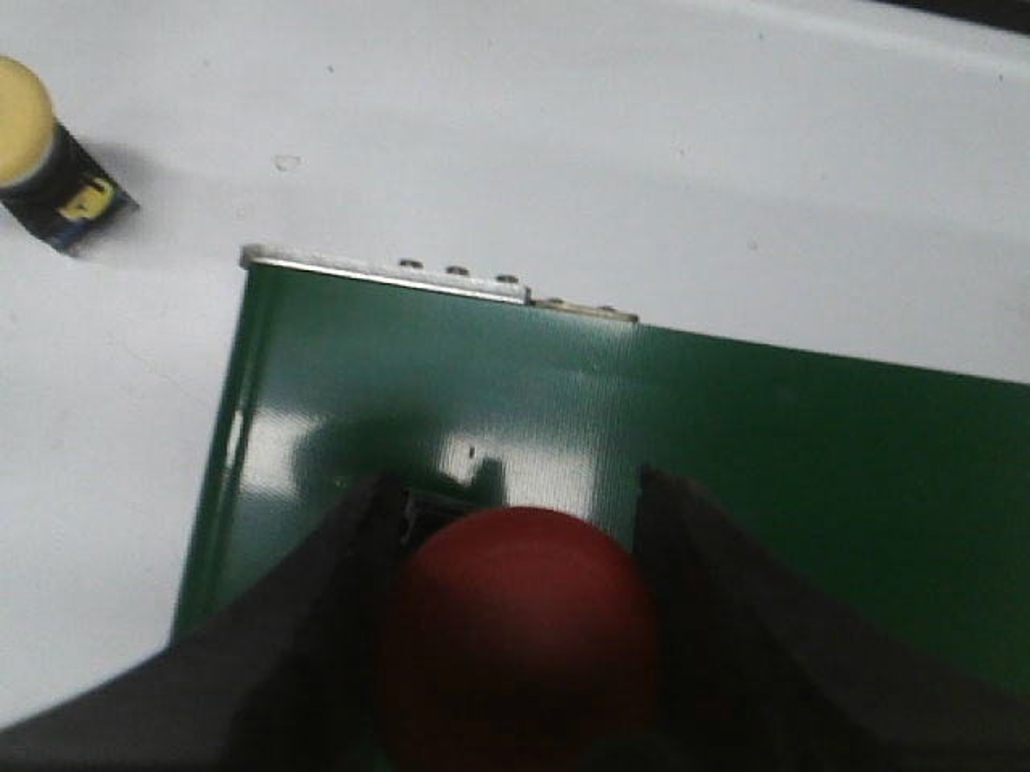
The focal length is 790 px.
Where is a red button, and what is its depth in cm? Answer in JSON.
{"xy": [519, 620], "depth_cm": 10.0}
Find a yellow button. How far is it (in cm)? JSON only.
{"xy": [34, 148], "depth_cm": 20.9}
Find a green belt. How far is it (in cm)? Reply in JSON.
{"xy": [773, 467], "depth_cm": 22.9}
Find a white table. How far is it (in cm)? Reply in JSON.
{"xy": [565, 129], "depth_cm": 30.6}
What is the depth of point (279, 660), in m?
0.072
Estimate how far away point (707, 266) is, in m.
0.307
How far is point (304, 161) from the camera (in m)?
0.289
